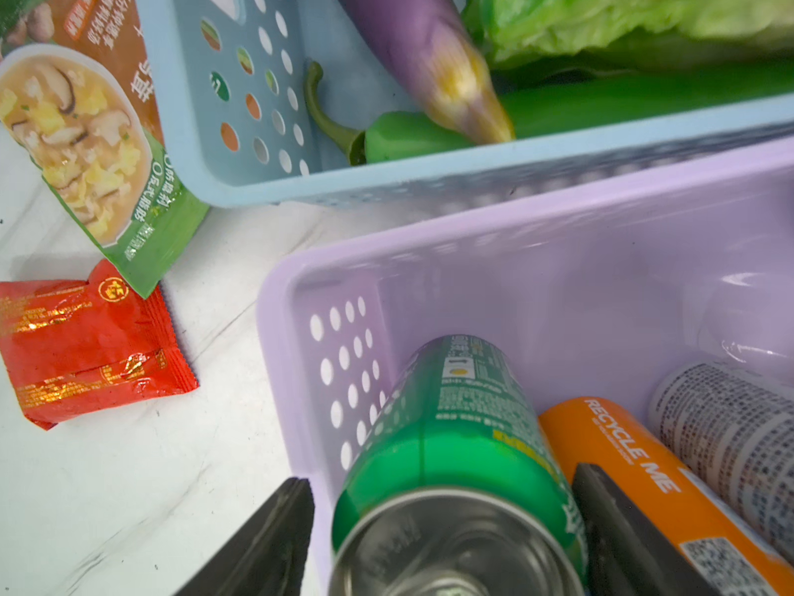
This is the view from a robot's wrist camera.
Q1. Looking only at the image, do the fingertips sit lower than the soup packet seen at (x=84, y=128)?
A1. yes

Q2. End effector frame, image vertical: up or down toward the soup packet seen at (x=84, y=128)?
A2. up

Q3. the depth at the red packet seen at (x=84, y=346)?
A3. approx. 176 millimeters

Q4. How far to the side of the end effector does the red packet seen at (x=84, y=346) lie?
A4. left: 176 millimeters

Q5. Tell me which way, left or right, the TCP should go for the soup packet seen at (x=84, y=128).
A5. left

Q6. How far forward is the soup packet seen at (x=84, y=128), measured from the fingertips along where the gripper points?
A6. approx. 122 millimeters

